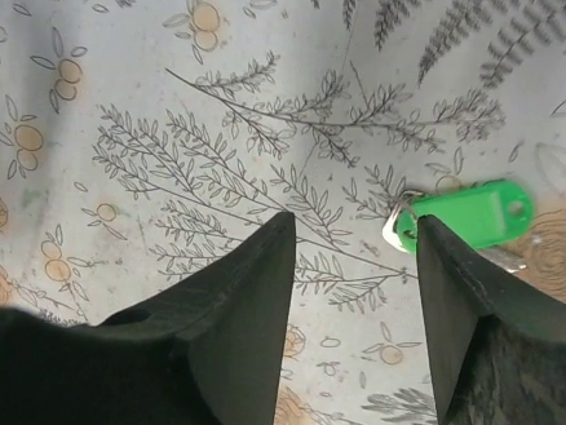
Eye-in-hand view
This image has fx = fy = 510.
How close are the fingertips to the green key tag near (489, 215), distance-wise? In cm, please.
roughly 5.5cm
